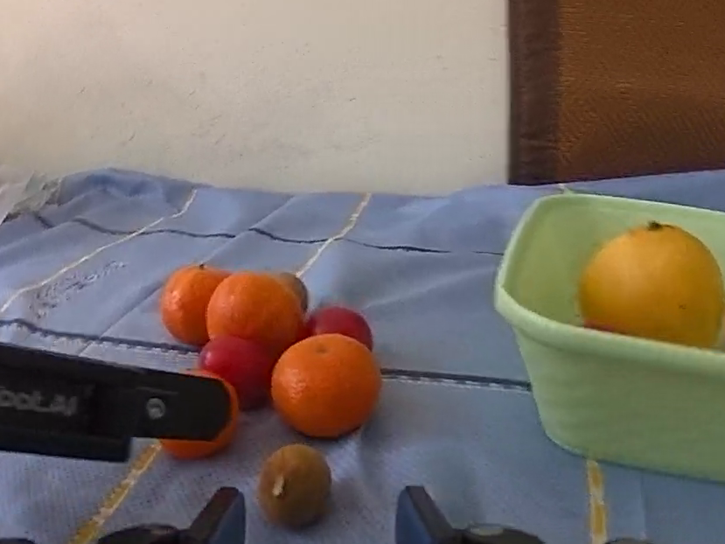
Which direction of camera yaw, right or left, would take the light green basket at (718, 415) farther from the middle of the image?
Left.

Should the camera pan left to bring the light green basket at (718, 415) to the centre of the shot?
No.

